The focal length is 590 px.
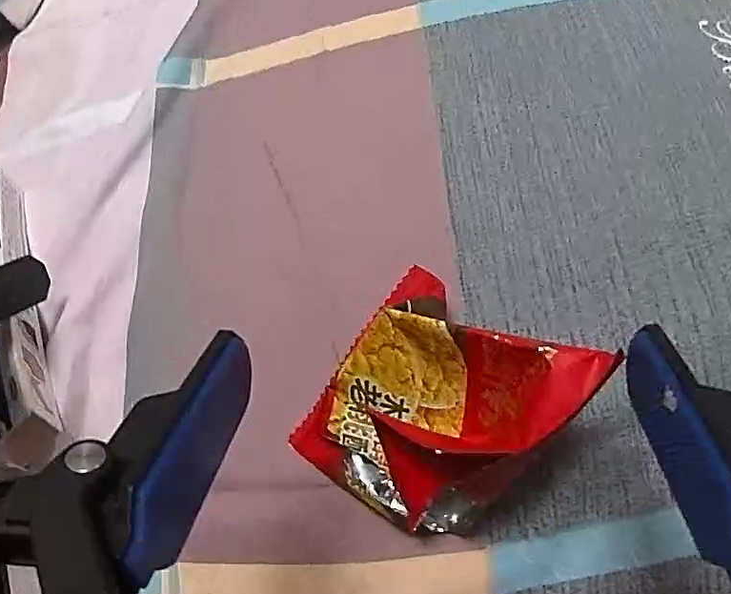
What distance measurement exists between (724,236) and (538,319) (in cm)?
6.5

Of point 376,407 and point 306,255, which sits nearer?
point 376,407

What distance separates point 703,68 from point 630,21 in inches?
1.42

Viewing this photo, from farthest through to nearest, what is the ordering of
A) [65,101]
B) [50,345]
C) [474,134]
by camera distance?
[65,101] > [50,345] > [474,134]

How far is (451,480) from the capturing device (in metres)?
0.144

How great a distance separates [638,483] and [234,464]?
0.397ft

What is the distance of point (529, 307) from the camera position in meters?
0.171

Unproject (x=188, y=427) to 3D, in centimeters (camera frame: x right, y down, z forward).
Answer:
(-3.0, 2.3, 9.6)

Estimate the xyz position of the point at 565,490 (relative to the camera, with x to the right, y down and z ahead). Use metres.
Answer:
(0.053, 0.056, 0.151)

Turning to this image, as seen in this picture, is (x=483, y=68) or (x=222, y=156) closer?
(x=483, y=68)

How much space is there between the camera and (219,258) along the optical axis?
0.210 m

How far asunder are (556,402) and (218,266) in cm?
13.0

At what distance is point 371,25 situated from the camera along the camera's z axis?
22.8 cm

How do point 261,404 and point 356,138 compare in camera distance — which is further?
point 356,138

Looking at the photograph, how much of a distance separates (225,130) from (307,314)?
9.0 centimetres

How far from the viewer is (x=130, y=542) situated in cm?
7.3

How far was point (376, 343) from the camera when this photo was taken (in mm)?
149

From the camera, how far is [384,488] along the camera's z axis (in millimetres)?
152

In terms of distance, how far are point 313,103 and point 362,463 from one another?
14.0 centimetres

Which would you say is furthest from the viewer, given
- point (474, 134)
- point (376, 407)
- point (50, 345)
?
point (50, 345)

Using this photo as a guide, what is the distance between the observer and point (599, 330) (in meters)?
0.162

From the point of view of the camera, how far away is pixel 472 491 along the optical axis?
5.75 inches

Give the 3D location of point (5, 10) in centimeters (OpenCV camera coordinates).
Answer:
(-25.0, -17.2, 30.4)
